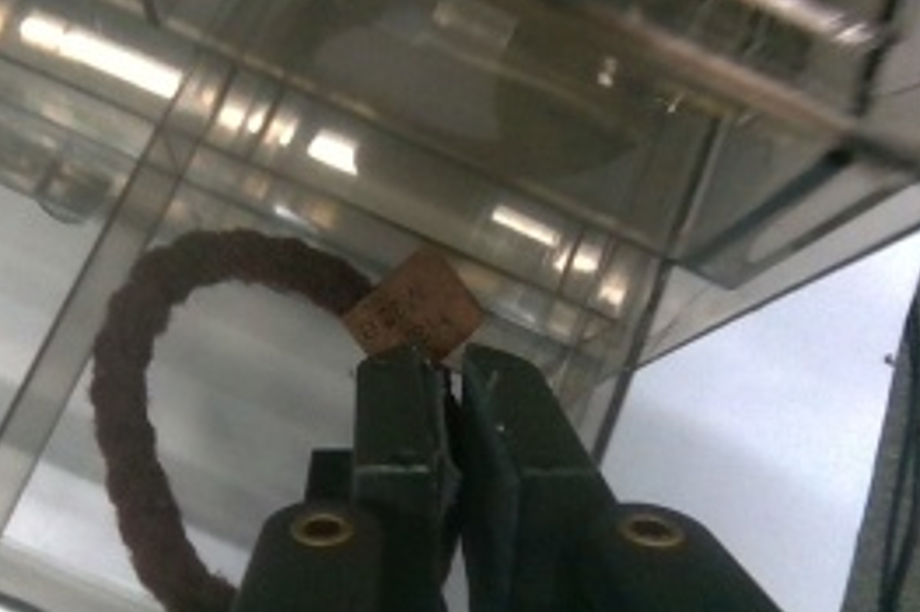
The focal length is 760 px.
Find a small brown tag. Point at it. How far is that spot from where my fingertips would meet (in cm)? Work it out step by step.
Where the fingertips would meet: pixel (426, 414), depth ≈ 11.2 cm
Small brown tag: pixel (421, 309), depth ≈ 9.6 cm
Ahead = object depth - fingertip depth = 9.6 - 11.2 = -1.6 cm
Right of the fingertips ≈ -0.2 cm
Down from the fingertips ≈ -1.4 cm
Total distance = sqrt(ahead^2 + right^2 + down^2) = sqrt((-1.6)^2 + (-0.2)^2 + (-1.4)^2) = 2.1 cm
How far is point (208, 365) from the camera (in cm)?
15.9
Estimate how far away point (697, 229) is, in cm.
9.0
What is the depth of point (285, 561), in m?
0.07
